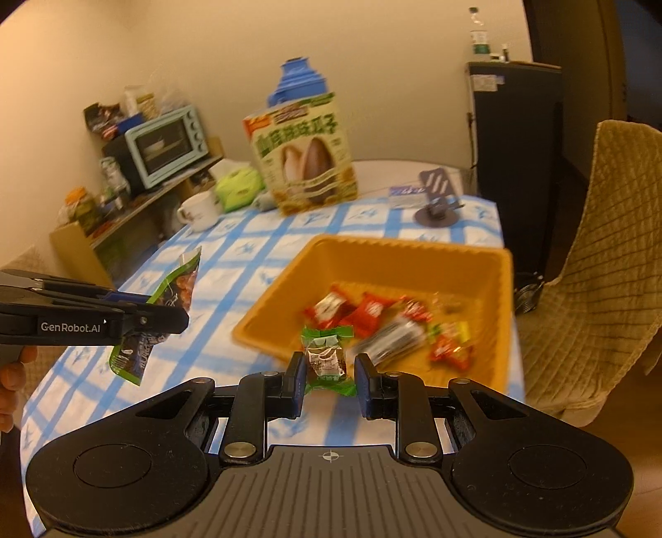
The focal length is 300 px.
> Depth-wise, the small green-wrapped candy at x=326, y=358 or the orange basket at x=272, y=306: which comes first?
small green-wrapped candy
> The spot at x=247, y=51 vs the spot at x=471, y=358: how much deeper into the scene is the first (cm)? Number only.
77
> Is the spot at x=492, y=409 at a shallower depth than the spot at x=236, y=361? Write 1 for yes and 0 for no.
1
